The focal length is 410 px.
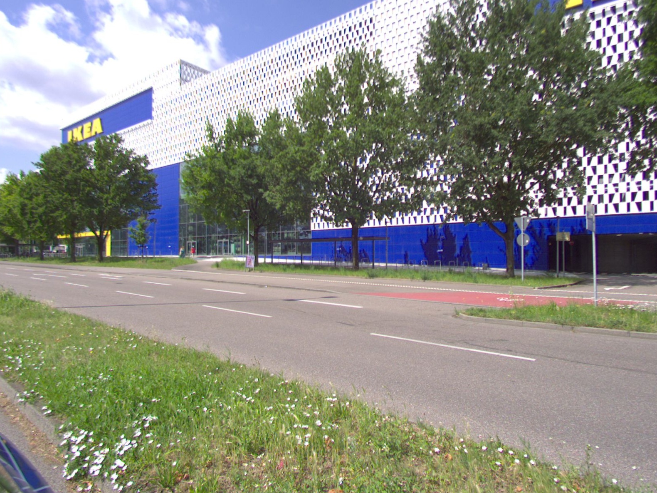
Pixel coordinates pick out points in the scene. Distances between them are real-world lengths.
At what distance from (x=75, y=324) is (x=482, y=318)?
860cm

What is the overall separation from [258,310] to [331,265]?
33.4 m

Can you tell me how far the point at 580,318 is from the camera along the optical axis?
934cm

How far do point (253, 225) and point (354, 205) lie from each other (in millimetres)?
13585

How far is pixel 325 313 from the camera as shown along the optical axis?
1097 centimetres

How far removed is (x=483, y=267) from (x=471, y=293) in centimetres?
1676

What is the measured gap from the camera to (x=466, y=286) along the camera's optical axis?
19.9 m

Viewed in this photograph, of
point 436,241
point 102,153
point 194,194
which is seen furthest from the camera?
point 102,153

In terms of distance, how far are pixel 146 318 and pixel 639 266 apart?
43.6 m

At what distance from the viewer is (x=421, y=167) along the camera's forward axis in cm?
2539

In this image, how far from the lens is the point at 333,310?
12065 millimetres

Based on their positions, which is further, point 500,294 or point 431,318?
point 500,294

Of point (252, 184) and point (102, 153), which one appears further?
point (102, 153)

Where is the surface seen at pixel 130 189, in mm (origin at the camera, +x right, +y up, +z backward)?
(-23207, 6509, -49220)

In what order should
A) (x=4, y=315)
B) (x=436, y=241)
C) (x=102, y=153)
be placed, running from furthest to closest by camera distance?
(x=102, y=153), (x=436, y=241), (x=4, y=315)

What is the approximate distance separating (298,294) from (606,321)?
1130cm

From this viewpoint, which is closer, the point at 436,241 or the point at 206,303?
the point at 206,303

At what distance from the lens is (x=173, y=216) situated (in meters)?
70.1

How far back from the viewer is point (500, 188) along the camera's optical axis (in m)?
25.7

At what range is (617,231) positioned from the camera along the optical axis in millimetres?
31690

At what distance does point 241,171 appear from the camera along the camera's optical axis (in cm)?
3321

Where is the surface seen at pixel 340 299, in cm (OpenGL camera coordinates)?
(46, -190, -1532)

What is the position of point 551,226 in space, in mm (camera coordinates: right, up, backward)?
(18781, 1622, -34550)
